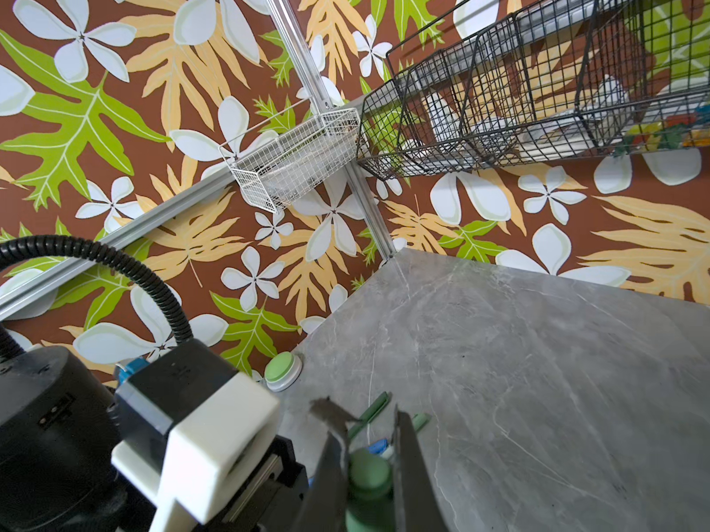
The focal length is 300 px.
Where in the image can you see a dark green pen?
[369, 411]

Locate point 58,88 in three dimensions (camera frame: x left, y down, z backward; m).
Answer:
(0.495, -0.279, -0.510)

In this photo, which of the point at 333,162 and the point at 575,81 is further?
the point at 333,162

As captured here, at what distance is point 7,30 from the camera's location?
472mm

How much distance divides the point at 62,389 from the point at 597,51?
0.52 metres

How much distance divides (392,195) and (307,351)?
0.43 m

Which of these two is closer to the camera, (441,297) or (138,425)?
(138,425)

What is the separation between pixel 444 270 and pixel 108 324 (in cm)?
71.4

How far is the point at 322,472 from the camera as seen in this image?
7.1 cm

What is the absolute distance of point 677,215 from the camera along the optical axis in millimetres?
370

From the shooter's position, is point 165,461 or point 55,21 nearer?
point 165,461

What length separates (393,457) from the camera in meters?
0.08

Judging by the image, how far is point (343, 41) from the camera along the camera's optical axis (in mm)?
608

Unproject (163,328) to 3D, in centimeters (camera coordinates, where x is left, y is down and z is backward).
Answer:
(40.7, 12.5, -64.8)

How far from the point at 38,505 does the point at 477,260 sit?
0.71 metres

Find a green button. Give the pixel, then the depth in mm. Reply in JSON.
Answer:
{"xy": [281, 371], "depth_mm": 661}

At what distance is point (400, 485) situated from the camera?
6.6cm

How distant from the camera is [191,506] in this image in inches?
3.81

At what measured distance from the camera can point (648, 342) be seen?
39.0 cm
